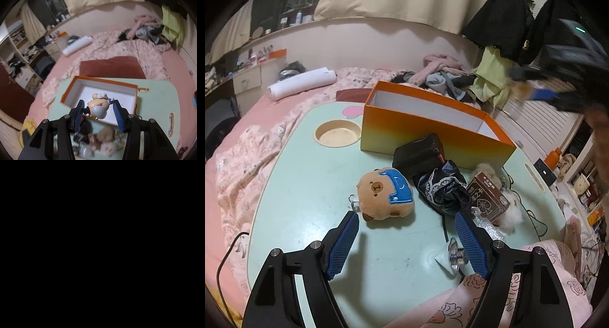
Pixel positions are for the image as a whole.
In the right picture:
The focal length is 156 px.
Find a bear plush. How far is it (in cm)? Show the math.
Pixel: (385, 194)
Endpoints: (357, 197), (411, 189)
Size in pixels = sqrt((411 - 357)^2 + (197 - 189)^2) = 55 px
True size ≈ 5.1 cm
Depth = focal length * true size / size in pixels = 156 * 5.1 / 55 = 14.5 cm
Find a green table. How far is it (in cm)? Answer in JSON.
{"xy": [311, 191], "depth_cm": 14.8}
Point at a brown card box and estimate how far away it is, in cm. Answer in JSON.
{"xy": [489, 198], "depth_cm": 16.1}
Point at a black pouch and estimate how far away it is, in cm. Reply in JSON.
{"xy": [419, 153], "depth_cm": 16.5}
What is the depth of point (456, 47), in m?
1.074
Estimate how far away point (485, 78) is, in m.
0.899
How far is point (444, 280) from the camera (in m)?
0.118
